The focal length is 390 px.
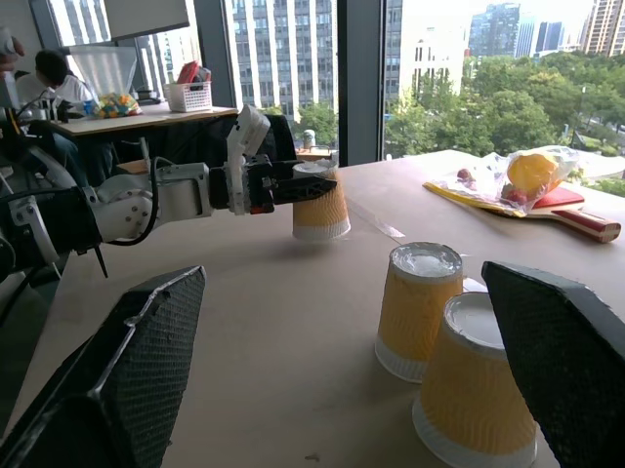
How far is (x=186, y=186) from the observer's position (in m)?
0.413

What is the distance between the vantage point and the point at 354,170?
31.63 inches

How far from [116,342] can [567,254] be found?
50.2 cm

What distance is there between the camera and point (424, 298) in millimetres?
268

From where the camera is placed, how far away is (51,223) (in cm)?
35.7

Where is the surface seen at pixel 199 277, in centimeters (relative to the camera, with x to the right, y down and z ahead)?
(-2.7, 1.1, 9.9)

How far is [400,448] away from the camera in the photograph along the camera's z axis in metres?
0.227

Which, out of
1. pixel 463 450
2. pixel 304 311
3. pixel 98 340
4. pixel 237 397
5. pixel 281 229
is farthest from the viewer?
pixel 281 229

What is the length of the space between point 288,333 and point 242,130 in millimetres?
211

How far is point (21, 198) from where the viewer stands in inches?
13.45

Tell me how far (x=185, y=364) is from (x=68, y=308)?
1.245 feet

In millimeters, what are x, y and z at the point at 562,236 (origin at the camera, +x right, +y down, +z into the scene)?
(328, 3, 491)

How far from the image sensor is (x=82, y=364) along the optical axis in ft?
0.198

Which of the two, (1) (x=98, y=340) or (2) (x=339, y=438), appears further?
(2) (x=339, y=438)

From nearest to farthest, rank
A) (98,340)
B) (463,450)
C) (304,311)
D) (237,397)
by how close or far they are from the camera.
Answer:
(98,340) → (463,450) → (237,397) → (304,311)

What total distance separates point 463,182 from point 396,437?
505 millimetres

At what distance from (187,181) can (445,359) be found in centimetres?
30.9

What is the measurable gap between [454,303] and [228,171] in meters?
0.279

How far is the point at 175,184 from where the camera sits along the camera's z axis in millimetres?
408

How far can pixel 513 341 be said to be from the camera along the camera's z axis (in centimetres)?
8.7

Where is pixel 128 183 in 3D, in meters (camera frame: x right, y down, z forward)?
(-0.184, -0.052, 0.397)

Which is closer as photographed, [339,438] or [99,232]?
[339,438]

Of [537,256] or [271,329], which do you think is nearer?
[271,329]
